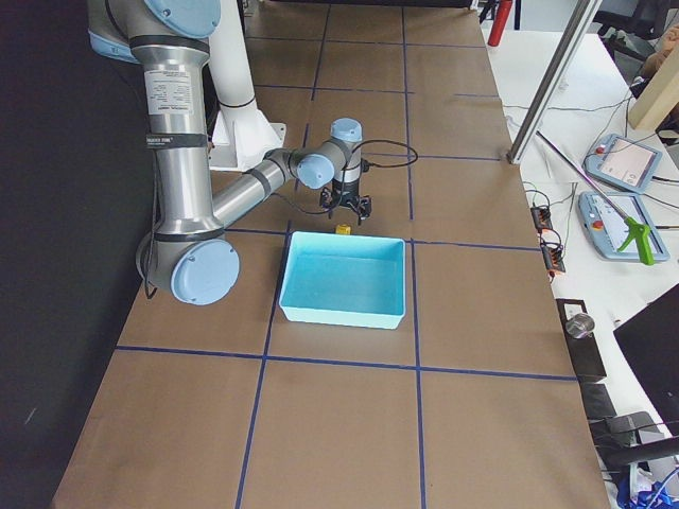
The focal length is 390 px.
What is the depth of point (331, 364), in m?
1.010
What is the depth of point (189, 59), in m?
0.591
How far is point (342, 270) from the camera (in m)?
1.166
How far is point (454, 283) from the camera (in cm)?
115.2
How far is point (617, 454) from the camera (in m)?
0.948
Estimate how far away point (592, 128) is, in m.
1.722
